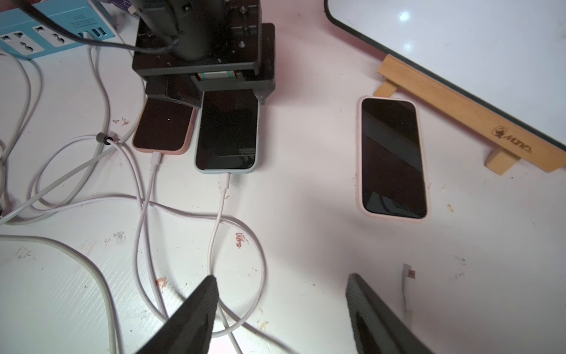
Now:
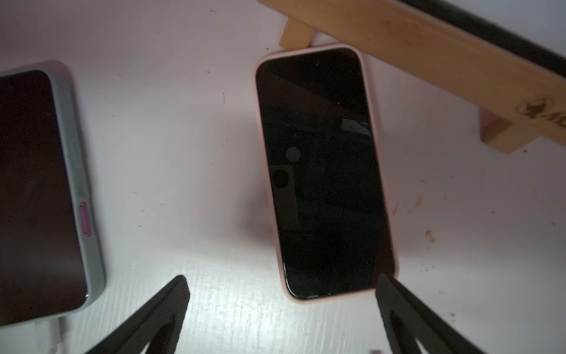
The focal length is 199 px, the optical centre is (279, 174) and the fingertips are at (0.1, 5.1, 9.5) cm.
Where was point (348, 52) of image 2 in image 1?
[409, 103]
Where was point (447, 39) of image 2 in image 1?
[458, 97]
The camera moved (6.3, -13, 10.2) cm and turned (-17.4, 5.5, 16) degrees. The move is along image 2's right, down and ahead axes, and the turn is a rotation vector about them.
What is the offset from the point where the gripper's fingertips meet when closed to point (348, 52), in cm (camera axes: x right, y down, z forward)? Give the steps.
Match in image 1: (409, 103)
Lens distortion: small
Without the rotation = (409, 103) rotated by (17.4, -5.5, -16) degrees = (370, -7)
Parallax in y = -7 − 52 = -59 px
Pixels from centre = -7 − 174 = -181 px
Depth = (focal length × move down − pixels from centre × move ahead) ÷ parallax = (199 × (-13) − (-181) × 10.2) ÷ (-59) = (-2587 − (-1846.2)) ÷ (-59) = -740.8 ÷ (-59) = 12.6 cm
Right of the camera ≈ 4.3 cm
Down from the camera ≈ -7.2 cm
From the fingertips = (right, down, depth) − fingertips = (4.3, -7.2, 12.6) − (0.1, 5.1, 9.5) = (4.2, -12.3, 3.1) cm
If I closed now, would that point be between the fingertips? no
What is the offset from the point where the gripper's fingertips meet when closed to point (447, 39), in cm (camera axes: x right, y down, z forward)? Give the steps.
Match in image 1: (458, 97)
Lens distortion: small, but non-square pixels can throw off triangulation
Depth ≈ 8.5 cm
Right of the camera ≈ 7.2 cm
Down from the camera ≈ -5.4 cm
From the fingertips = (right, down, depth) − fingertips = (7.2, -5.4, 8.5) − (0.1, 5.1, 9.5) = (7.1, -10.5, -1.0) cm
If I closed now, would that point be between the fingertips? no
